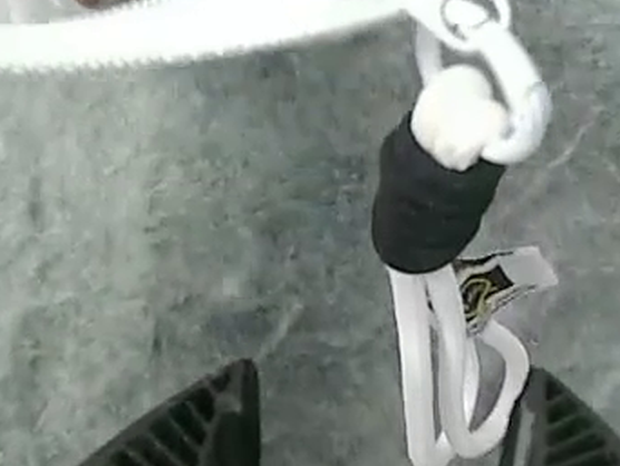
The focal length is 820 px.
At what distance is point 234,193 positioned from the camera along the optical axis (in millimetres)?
265

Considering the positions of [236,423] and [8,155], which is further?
[8,155]

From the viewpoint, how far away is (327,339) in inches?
9.39

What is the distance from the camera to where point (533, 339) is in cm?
22.9

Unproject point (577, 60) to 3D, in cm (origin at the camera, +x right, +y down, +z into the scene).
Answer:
(8.8, -5.6, 26.8)

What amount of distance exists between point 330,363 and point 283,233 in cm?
4.6

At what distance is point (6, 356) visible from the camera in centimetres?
25.3

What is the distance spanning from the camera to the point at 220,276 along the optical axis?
253 mm

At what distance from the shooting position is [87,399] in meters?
0.24

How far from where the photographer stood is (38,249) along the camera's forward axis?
0.879ft

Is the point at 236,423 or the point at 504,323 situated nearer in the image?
the point at 236,423

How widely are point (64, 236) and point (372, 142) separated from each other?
0.344ft

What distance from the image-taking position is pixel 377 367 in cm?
23.3

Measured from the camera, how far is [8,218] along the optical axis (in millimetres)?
275

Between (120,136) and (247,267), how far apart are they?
0.07 m

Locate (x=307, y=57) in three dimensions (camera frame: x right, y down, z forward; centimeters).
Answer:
(-0.1, -6.1, 28.5)

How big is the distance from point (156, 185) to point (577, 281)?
13.6cm

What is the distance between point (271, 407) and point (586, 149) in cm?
12.5

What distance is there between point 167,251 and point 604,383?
0.14 m

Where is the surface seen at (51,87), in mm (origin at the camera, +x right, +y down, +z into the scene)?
(-92, -52, 296)

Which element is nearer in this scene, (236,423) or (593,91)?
(236,423)
